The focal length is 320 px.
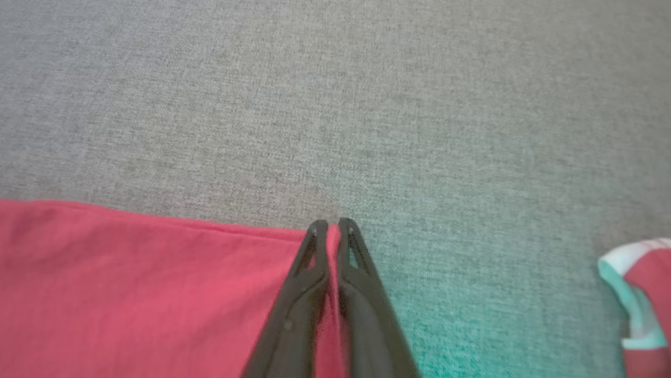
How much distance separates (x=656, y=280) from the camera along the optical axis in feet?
0.277

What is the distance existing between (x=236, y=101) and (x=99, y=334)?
0.090 m

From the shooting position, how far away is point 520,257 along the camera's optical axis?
101 mm

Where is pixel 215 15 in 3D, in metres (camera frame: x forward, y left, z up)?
(0.145, 0.055, 0.079)

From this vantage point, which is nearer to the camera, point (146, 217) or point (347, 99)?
point (146, 217)

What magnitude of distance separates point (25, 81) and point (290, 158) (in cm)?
12.2

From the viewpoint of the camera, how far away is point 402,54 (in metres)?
0.135

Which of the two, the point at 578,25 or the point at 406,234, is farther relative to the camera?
the point at 578,25

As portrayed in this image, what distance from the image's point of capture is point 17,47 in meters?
0.137

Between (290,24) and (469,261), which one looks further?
(290,24)

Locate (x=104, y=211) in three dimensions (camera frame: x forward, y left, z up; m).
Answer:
(0.101, 0.077, -0.007)

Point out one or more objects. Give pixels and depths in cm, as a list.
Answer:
- garment (111, 281): 9.3 cm

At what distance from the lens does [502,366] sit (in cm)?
8.9

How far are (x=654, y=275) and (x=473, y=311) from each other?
0.050 m

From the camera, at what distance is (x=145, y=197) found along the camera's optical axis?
106 millimetres

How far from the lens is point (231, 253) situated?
0.322 feet

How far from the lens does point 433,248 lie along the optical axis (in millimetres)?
101

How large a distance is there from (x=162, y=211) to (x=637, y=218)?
163 millimetres
